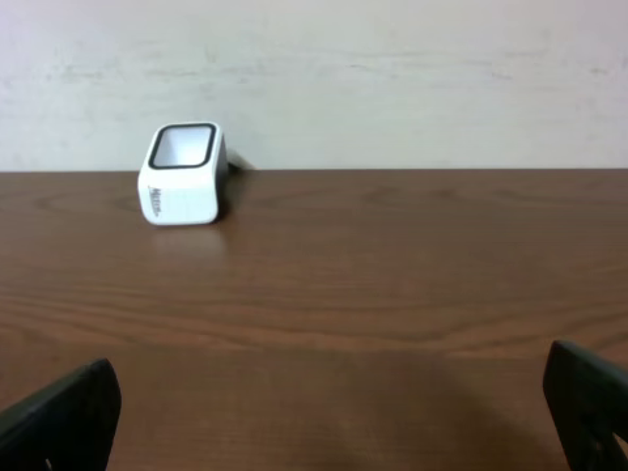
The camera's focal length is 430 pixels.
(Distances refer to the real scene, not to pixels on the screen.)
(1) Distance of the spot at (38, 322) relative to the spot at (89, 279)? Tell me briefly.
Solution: 61 millimetres or so.
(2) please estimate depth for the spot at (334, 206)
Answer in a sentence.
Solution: It's about 519 millimetres away.
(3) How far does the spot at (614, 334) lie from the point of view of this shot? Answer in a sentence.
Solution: It's 319 millimetres away.
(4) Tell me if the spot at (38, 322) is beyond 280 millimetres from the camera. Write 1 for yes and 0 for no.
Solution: 1
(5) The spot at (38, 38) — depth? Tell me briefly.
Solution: Estimated at 565 millimetres.
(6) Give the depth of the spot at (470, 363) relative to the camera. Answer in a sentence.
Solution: Its depth is about 303 millimetres.
